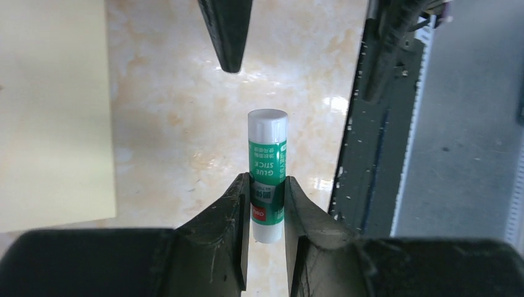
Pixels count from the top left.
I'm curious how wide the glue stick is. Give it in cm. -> 1.8cm
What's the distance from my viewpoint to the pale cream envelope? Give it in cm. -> 21.8cm
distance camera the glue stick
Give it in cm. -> 12.2cm
